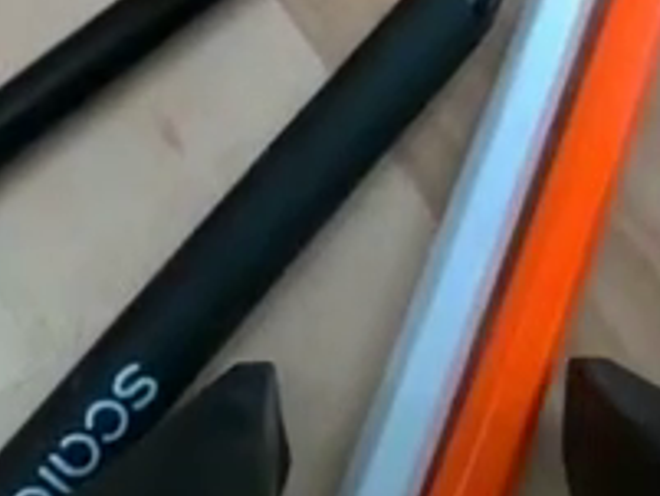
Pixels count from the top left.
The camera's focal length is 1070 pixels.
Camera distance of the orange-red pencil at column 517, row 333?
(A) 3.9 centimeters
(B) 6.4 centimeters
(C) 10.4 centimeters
C
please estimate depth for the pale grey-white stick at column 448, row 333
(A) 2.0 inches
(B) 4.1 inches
B
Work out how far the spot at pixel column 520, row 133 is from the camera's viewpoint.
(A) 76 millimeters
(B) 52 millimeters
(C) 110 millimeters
C
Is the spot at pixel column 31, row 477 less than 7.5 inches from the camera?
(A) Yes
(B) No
A
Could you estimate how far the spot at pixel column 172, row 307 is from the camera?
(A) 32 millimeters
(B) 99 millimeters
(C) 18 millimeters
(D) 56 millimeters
B
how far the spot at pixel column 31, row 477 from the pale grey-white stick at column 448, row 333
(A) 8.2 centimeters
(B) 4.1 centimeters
B
